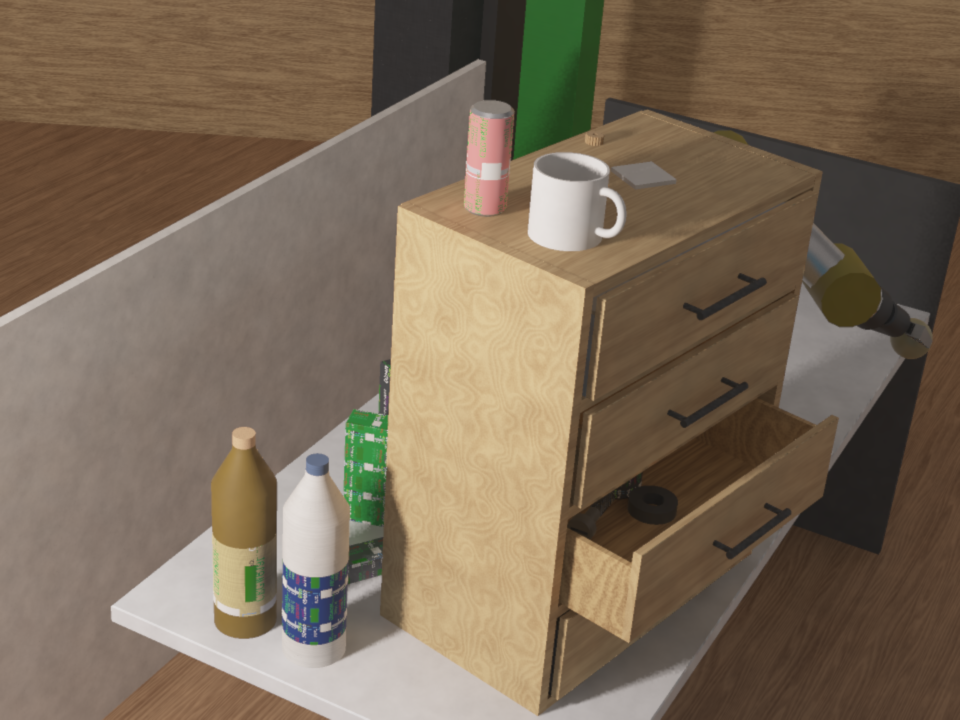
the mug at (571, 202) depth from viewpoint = 1.86 meters
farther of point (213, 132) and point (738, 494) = point (213, 132)
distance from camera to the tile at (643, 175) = 2.09 meters
